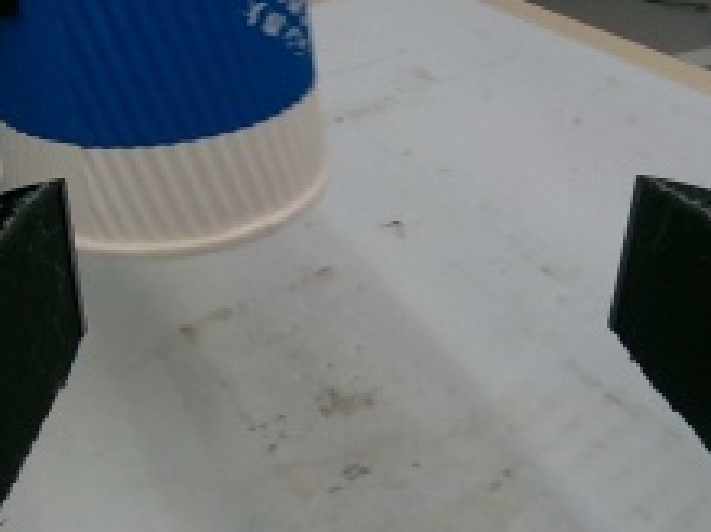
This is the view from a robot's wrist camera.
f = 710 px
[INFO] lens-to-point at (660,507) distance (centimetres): 23.5
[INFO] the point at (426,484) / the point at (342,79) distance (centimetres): 32.2
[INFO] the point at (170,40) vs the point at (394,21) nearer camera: point at (170,40)
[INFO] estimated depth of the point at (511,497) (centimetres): 23.6
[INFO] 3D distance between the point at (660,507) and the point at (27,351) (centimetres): 21.4
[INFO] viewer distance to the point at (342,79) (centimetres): 48.8
